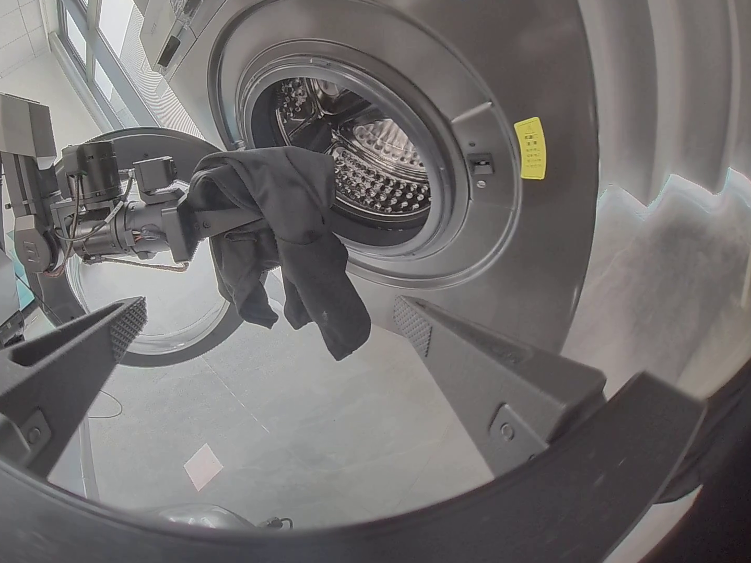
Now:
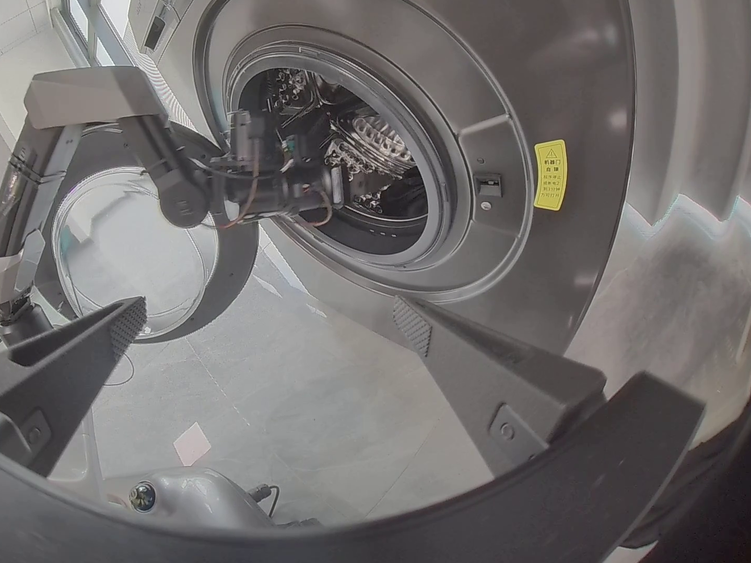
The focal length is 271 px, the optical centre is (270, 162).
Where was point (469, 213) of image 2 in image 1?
[467, 194]
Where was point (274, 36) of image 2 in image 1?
[287, 50]
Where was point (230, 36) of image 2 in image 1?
[244, 51]
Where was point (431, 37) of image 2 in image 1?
[421, 43]
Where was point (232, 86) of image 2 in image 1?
[246, 97]
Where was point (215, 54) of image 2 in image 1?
[228, 69]
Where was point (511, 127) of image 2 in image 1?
[494, 112]
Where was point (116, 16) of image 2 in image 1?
[114, 39]
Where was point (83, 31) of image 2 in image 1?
[81, 55]
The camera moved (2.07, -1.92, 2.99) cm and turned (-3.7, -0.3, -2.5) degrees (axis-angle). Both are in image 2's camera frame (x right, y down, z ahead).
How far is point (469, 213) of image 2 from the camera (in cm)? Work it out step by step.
Same point in image 1: (467, 194)
Lens distortion: too large to triangulate
Depth ≈ 19.8 cm
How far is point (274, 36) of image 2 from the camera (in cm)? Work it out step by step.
Same point in image 1: (287, 50)
Lens distortion: small
Corrected for the turn = (287, 50) rotated by (3.7, 0.3, 2.5) degrees = (294, 30)
Parallax in x = 294 − 274 = 20 px
Pixels from centre = 294 − 270 = 24 px
Depth = (focal length × move right − pixels from centre × move ahead) ÷ parallax = (271 × 2.07 − 24 × 2.99) ÷ 20 = (560.97 − 71.76) ÷ 20 = 489.21 ÷ 20 = 24.5 cm
